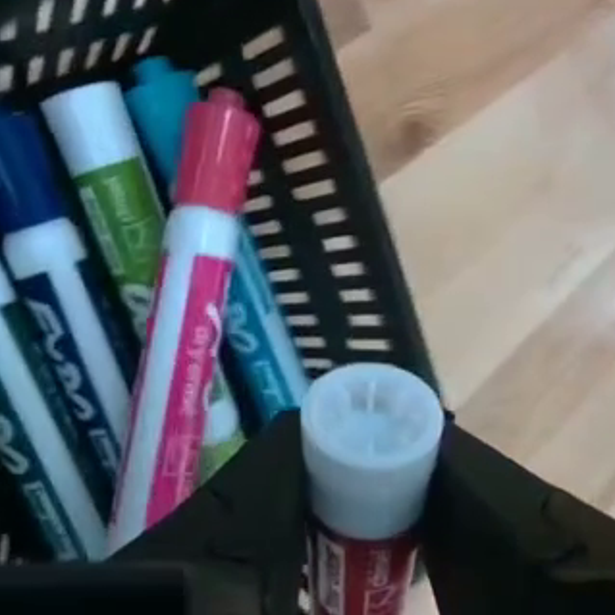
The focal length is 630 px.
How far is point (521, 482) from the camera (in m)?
0.08
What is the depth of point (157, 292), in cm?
14.0
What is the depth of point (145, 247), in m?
0.14
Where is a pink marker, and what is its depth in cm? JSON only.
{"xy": [157, 481], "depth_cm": 14.1}
